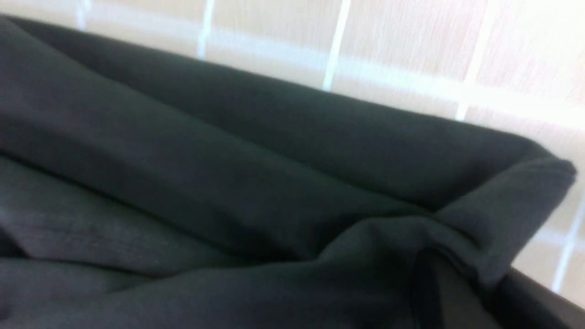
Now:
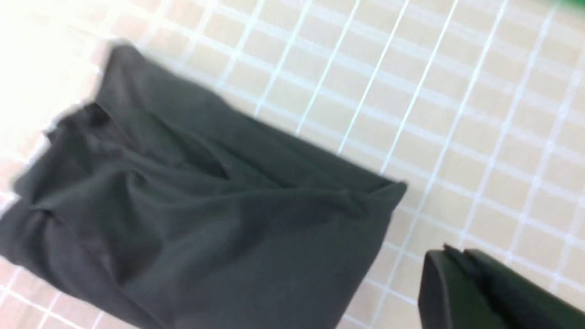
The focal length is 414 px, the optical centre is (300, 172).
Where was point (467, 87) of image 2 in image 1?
out of view
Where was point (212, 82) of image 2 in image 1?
out of view
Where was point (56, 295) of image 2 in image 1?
out of view
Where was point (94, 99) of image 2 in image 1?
out of view
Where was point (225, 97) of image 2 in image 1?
out of view
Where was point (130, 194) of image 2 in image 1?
out of view
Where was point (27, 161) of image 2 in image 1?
out of view
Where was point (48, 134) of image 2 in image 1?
out of view
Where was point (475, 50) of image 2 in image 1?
out of view
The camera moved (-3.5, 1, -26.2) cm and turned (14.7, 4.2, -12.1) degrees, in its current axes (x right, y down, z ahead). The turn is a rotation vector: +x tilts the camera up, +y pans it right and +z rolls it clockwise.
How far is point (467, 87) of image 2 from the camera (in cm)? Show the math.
Same point in image 1: out of view, so can't triangulate
Estimated depth ≈ 42.7 cm
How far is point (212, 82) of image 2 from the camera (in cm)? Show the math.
Same point in image 1: out of view, so can't triangulate
Estimated depth ≈ 44.2 cm
